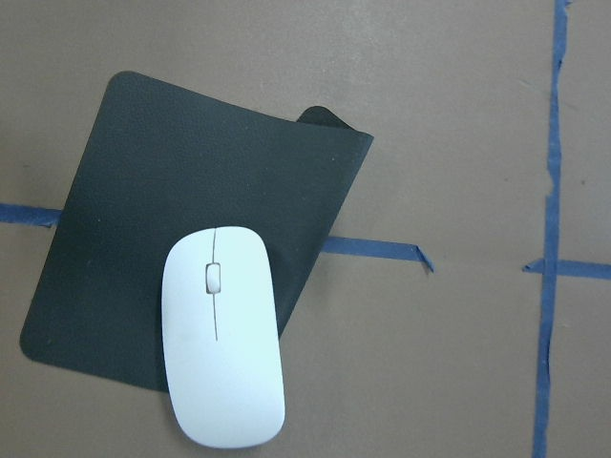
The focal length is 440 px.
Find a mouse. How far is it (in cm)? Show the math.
Pixel: (220, 328)
Endpoints: (163, 344), (277, 332)
Size in the image = sqrt((277 - 163)**2 + (344 - 332)**2) = 115 px
True size ~ 5.9 cm
Distance from the camera = focal length * true size / size in the image = 440 * 5.9 / 115 = 22.6 cm
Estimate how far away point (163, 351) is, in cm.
23.1
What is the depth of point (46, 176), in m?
0.235
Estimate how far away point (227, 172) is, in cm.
24.9
